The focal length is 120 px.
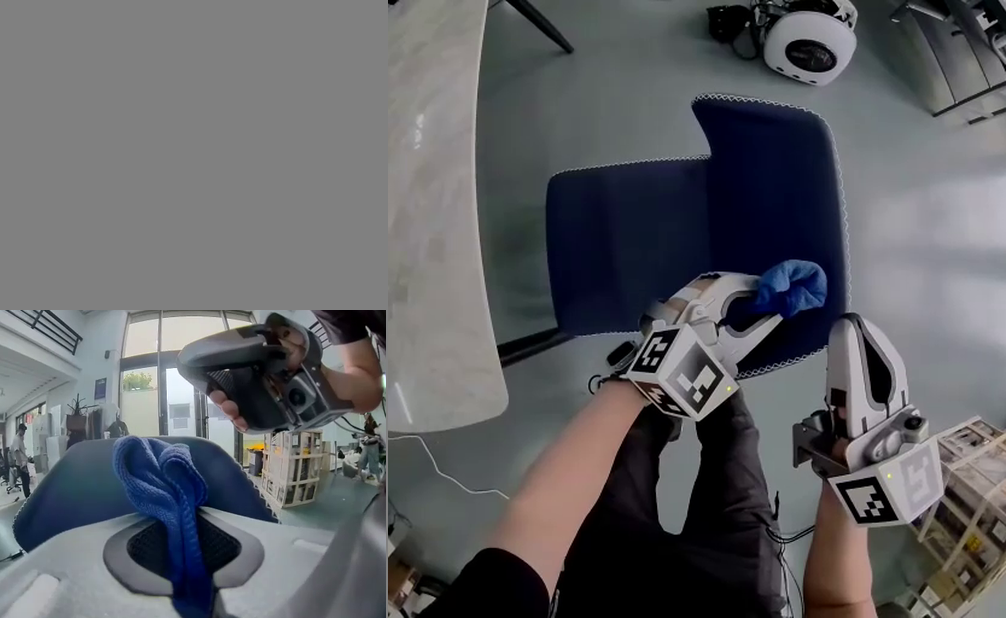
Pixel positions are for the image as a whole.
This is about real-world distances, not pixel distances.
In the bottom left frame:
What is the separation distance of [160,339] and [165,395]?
4.752 ft

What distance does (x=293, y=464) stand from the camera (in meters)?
1.10

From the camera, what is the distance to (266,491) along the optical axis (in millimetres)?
1571

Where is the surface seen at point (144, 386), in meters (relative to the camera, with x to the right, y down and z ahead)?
(-1.039, -1.656, 2.130)

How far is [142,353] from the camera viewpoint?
184.5 centimetres

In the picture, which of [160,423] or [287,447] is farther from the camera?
[160,423]

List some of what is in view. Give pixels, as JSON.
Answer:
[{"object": "backrest", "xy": [66, 490]}, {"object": "cloth", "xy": [163, 485]}]

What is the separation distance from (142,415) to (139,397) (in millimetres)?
423

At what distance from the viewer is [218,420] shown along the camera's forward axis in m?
2.36

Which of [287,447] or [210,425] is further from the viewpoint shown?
[210,425]

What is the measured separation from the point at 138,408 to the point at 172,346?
1.66 metres

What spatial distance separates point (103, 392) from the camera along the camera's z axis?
5.747ft

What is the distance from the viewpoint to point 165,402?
2.21 meters

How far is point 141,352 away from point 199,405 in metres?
1.88

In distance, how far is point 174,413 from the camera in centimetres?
226.9

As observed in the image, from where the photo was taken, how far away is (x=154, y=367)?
2022 mm

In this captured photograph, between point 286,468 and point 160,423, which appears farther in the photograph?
point 160,423

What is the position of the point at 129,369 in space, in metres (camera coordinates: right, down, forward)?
(-1.405, -2.074, 1.963)
